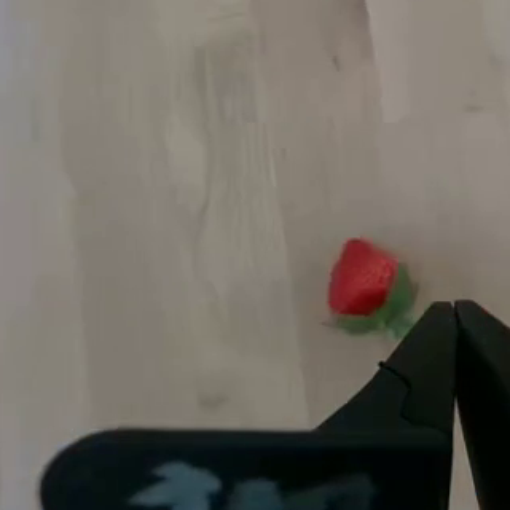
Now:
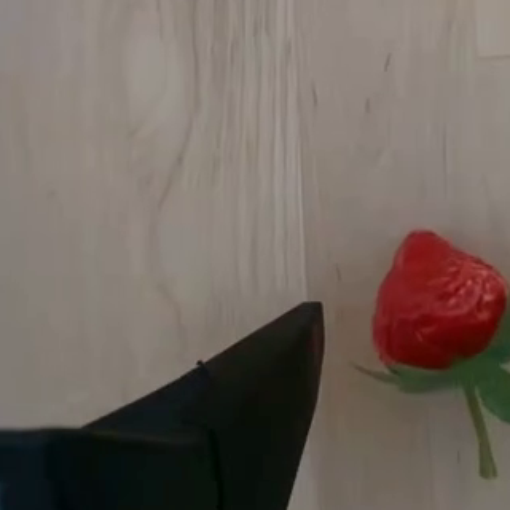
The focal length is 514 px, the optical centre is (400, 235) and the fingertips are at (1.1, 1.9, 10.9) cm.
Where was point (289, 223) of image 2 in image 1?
[275, 235]
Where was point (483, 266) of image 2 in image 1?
[387, 254]
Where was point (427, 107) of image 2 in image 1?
[355, 156]
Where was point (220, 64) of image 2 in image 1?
[224, 142]
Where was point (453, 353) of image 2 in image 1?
[372, 307]
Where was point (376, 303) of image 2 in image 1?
[328, 280]
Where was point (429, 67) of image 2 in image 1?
[355, 131]
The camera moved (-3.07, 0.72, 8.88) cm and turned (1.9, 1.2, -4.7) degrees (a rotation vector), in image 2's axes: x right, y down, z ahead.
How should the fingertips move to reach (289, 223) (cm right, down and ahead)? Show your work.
Match in image 1: (275, 235)
Lens distortion: small
Without the rotation = (275, 235) rotated by (-1.9, -1.2, 4.7) degrees = (263, 241)
Disparity in x = 263 - 289 = -26 px
Pixels from centre = 263 - 400 = -137 px
Depth = (focal length · move right - pixels from centre · move ahead) / disparity = (514 · (-3.07) - (-137) · 8.88) / (-26) = (-1577.98 - (-1216.56)) / (-26) = -361.42 / (-26) = 13.9 cm
Right of the camera = (x - centre x) · depth / focal length = (289 - 400) · 13.9 / 514 = -3.0 cm
Down from the camera = (y - centre y) · depth / focal length = (223 - 235) · 13.9 / 514 = -0.3 cm
Offset = (right, down, depth) - fingertips = (-3.0, -0.3, 13.9) - (1.1, 1.9, 10.9) = (-4.1, -2.2, 3.0) cm
If I closed now, would that point be between the fingertips? no
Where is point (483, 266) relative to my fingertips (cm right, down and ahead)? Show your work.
Match in image 1: (387, 254)
Lens distortion: small
Without the rotation = (387, 254) rotated by (-1.9, -1.2, 4.7) degrees = (374, 270)
Disparity in x = 374 - 483 = -109 px
Pixels from centre = 374 - 400 = -26 px
Depth = (focal length · move right - pixels from centre · move ahead) / disparity = (514 · (-3.07) - (-26) · 8.88) / (-109) = (-1577.98 - (-230.88)) / (-109) = -1347.1 / (-109) = 12.4 cm
Right of the camera = (x - centre x) · depth / focal length = (483 - 400) · 12.4 / 514 = 2.0 cm
Down from the camera = (y - centre y) · depth / focal length = (266 - 235) · 12.4 / 514 = 0.7 cm
Offset = (right, down, depth) - fingertips = (2.0, 0.7, 12.4) - (1.1, 1.9, 10.9) = (0.9, -1.2, 1.5) cm
If I closed now, would that point be between the fingertips? no
